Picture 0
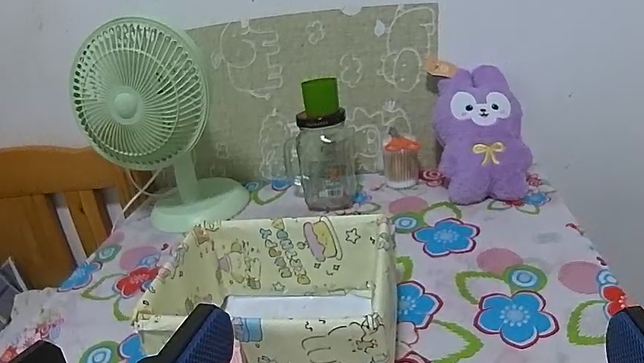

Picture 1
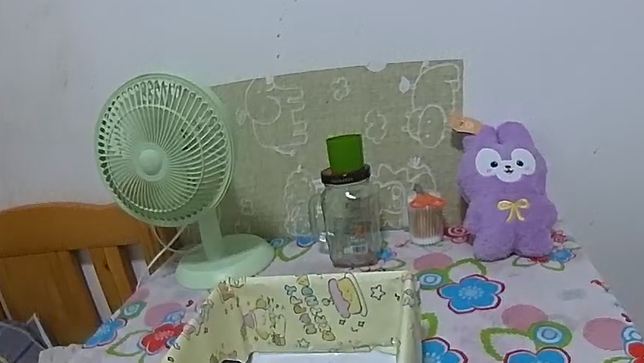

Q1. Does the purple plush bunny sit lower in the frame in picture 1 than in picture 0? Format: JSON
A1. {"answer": "yes"}

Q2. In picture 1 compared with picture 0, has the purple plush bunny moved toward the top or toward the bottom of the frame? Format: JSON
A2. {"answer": "toward the bottom"}

